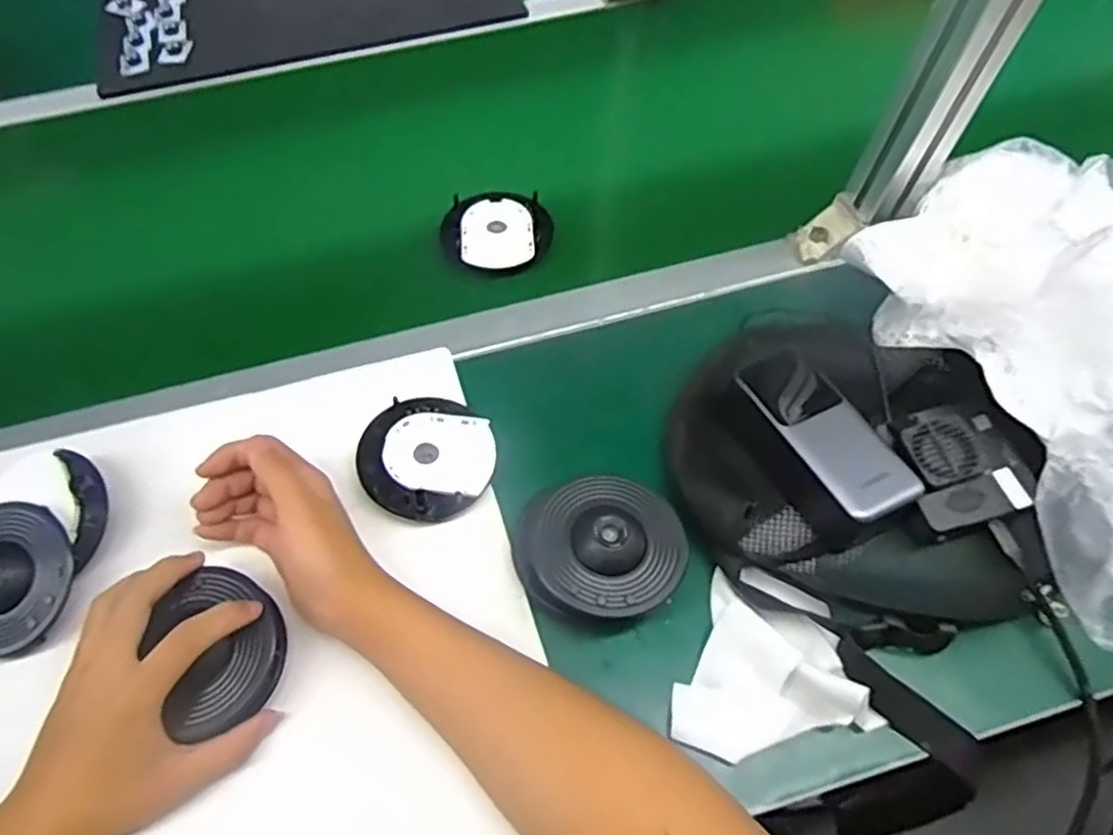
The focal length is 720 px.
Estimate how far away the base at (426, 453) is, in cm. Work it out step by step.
Edges: (355, 460), (496, 460)
True size ≈ 9.9 cm
Size in pixels = 496 - 355 = 141 px
Distance = focal length * true size / size in pixels = 720 * 9.9 / 141 = 50.6 cm
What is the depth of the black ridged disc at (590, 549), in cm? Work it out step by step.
Edges: (514, 548), (689, 548)
True size ≈ 11.1 cm
Size in pixels = 689 - 514 = 175 px
Distance = focal length * true size / size in pixels = 720 * 11.1 / 175 = 45.7 cm
